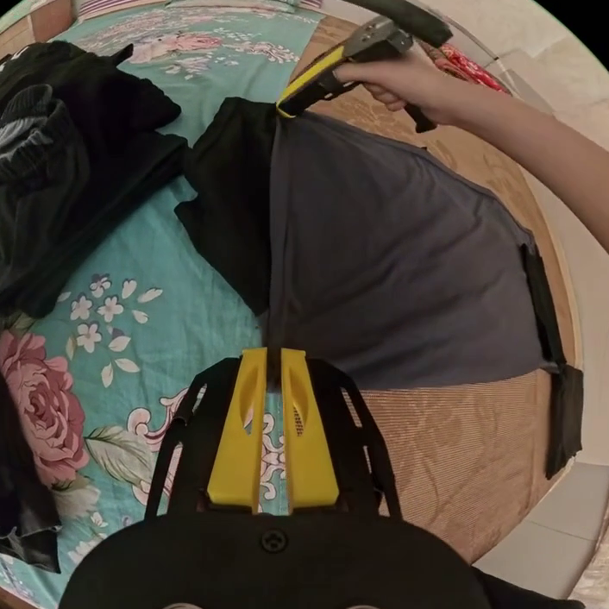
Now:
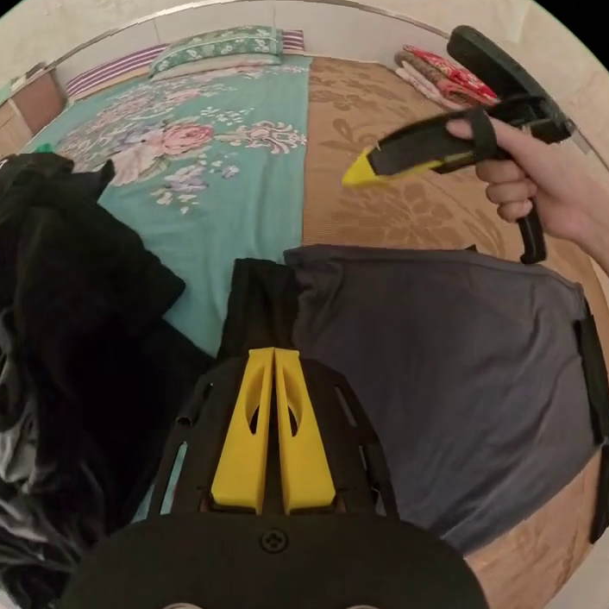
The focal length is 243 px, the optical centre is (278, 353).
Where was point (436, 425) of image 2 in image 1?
[383, 239]
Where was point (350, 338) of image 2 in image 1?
[309, 158]
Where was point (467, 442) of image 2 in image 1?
[413, 267]
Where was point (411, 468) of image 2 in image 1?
[360, 262]
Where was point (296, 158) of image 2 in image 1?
[287, 67]
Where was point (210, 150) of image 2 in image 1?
[217, 51]
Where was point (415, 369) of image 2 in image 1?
[363, 193]
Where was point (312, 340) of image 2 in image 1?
[278, 150]
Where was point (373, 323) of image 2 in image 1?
[330, 156]
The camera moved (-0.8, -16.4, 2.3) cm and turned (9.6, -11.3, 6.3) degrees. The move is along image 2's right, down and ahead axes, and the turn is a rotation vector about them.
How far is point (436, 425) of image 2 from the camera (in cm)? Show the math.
Match in image 1: (383, 239)
Lens distortion: too large to triangulate
Estimated depth: about 19.6 cm
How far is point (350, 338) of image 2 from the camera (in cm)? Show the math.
Match in image 1: (309, 158)
Lens distortion: too large to triangulate
Estimated depth: about 21.2 cm
